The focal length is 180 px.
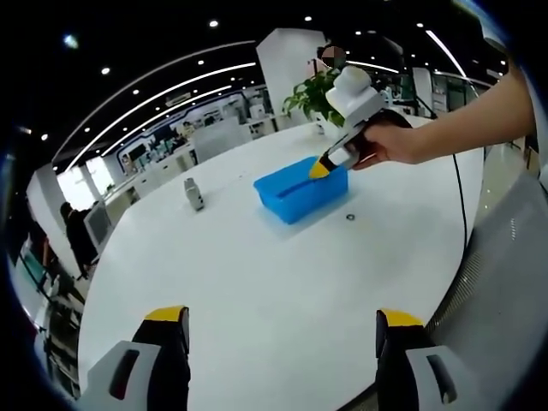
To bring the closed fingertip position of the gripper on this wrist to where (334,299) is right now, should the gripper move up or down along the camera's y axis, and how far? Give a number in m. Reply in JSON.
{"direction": "down", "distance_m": 0.031}

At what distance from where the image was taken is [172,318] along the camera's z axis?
0.077 metres

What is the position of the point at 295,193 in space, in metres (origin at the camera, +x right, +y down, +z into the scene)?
(0.018, -0.046, 0.285)

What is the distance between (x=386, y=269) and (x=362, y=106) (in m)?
0.213

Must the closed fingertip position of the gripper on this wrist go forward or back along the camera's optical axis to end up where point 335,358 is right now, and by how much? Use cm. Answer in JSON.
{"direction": "forward", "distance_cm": 2.1}

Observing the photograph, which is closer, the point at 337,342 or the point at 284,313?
the point at 337,342

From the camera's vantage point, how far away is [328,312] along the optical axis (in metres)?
0.179

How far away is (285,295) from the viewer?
21.1 centimetres

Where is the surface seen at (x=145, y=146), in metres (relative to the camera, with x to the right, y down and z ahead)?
(-3.817, -2.076, 3.581)

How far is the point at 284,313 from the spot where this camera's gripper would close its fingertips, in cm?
9.0

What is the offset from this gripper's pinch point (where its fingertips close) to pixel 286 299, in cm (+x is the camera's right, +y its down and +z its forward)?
(-0.1, 3.5, 9.1)

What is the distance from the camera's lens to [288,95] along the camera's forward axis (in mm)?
2661

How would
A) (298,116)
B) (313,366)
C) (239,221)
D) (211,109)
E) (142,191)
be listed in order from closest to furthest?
(313,366), (239,221), (142,191), (298,116), (211,109)

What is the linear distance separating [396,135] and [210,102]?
5311 millimetres

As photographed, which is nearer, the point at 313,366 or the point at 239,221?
the point at 313,366

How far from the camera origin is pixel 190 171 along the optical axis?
87.6 centimetres

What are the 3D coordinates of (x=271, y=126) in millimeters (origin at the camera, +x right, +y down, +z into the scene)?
(-273, -2059, 3499)

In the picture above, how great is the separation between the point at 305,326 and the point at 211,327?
12.1 cm

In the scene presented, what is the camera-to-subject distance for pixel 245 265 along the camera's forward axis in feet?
0.870

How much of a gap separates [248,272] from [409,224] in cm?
26.4

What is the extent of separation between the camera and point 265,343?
166 millimetres

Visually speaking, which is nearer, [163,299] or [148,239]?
[163,299]

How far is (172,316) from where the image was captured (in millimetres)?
80

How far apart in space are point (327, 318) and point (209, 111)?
17.552 feet

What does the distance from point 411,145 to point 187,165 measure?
293.2cm

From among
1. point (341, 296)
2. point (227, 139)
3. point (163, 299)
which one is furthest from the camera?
point (227, 139)

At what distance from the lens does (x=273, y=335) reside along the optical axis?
0.566 ft
